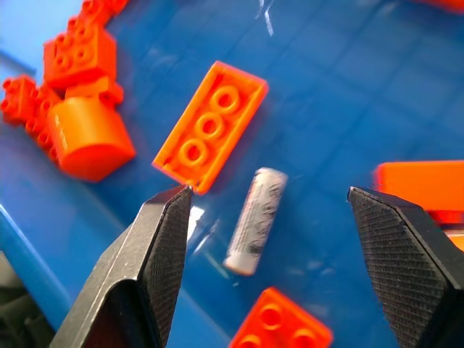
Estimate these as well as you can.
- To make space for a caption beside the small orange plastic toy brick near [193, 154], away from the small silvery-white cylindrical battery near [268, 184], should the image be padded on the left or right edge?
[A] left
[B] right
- [A]
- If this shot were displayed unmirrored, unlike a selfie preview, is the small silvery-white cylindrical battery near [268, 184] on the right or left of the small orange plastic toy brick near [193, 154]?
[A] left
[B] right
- [B]
